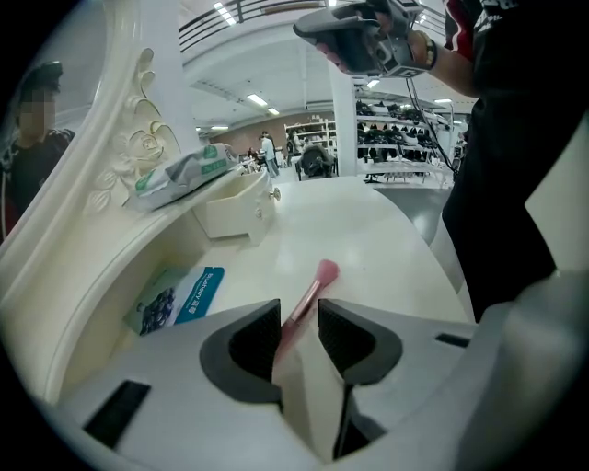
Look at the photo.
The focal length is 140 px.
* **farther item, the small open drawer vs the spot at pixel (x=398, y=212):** The spot at pixel (x=398, y=212).
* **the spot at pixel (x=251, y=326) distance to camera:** 2.8 inches.
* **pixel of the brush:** (x=314, y=290)
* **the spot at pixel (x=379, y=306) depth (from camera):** 4.0 inches.
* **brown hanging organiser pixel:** No brown hanging organiser in this image.
